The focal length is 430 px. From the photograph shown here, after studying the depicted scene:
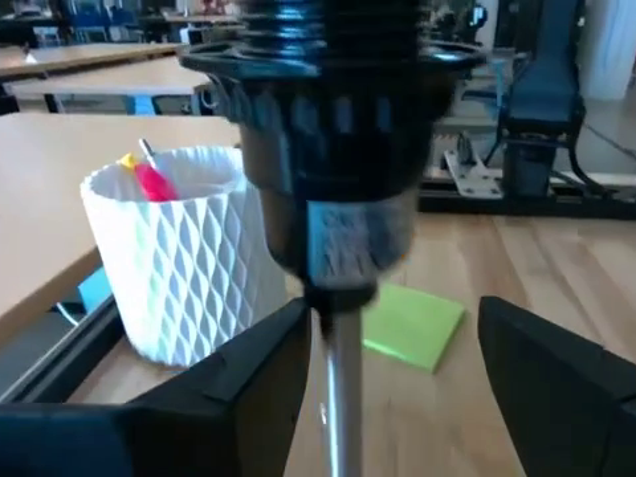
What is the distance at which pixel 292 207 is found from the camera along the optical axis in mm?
82

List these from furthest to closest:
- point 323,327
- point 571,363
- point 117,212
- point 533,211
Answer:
point 533,211 > point 117,212 > point 323,327 > point 571,363

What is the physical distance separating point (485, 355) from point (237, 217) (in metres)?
0.184

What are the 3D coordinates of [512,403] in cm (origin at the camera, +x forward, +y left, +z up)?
(8.3, -4.0, -3.4)

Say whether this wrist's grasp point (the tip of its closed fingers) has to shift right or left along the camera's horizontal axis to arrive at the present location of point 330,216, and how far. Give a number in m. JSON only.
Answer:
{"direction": "left", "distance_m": 0.019}

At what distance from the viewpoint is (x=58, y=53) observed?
7.758 feet

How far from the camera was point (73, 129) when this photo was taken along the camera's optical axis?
1038 mm

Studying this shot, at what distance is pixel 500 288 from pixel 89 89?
182.7 cm

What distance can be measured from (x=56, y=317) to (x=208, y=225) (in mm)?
282

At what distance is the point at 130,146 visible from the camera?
88.7 cm

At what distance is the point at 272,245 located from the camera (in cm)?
9.3

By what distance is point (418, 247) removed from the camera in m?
0.437

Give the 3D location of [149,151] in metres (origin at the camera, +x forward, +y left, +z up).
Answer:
(0.311, 0.116, 0.060)

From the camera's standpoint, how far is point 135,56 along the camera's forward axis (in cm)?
253.3

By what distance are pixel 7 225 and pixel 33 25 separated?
3.584m

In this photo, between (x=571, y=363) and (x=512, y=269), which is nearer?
(x=571, y=363)

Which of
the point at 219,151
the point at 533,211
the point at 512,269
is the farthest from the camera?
the point at 533,211

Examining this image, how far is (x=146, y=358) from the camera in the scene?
30.5cm

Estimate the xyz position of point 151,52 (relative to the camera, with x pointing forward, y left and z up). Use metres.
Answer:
(2.615, 0.965, 1.090)

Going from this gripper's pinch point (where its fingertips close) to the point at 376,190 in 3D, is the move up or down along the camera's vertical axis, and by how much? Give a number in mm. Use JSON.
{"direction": "up", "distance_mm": 29}

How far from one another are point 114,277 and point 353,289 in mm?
231

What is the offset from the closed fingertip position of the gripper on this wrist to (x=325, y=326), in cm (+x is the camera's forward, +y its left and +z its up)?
(-0.7, 1.9, -0.1)

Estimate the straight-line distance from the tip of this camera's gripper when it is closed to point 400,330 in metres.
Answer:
0.218

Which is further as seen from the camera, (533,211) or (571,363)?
(533,211)

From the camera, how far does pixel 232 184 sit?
317 millimetres

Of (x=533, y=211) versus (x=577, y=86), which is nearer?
(x=577, y=86)

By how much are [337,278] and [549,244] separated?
1.378ft
